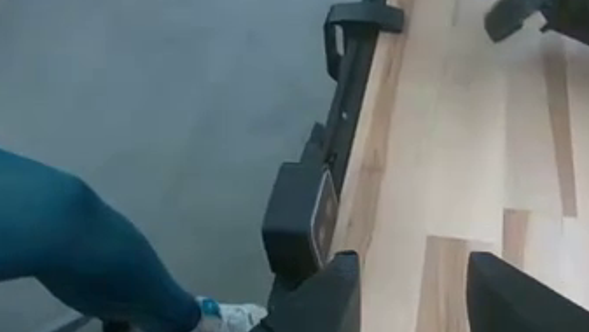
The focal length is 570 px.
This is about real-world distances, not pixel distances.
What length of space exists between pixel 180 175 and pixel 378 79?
1113mm

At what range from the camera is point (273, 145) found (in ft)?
4.892

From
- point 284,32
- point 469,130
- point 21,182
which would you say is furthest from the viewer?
point 284,32

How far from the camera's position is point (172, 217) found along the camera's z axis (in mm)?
1385

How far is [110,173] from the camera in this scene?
58.87 inches

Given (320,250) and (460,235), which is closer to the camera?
(320,250)

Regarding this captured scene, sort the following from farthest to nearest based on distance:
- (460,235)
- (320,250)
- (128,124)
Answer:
(128,124) > (460,235) > (320,250)

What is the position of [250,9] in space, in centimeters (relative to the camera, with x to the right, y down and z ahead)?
(-13.7, -51.1, 189.1)

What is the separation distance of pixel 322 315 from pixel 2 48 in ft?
6.795

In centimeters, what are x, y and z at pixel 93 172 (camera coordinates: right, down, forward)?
(-50.4, 1.6, 150.7)

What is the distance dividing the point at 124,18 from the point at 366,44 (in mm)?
1659

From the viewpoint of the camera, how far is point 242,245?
4.292 feet

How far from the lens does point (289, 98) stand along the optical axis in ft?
5.253

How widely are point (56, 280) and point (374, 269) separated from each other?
1.794 ft

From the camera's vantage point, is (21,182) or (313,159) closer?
(313,159)

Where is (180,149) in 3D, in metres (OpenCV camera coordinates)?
(-0.290, -0.043, 1.524)

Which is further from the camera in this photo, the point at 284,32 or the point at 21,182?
the point at 284,32

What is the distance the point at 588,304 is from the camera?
0.284m

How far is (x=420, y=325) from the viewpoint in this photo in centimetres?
28.9

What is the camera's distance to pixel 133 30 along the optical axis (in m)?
1.885

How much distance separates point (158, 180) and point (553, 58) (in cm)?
118.6

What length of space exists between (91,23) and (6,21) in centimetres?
29.6

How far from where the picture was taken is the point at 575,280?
0.962 feet
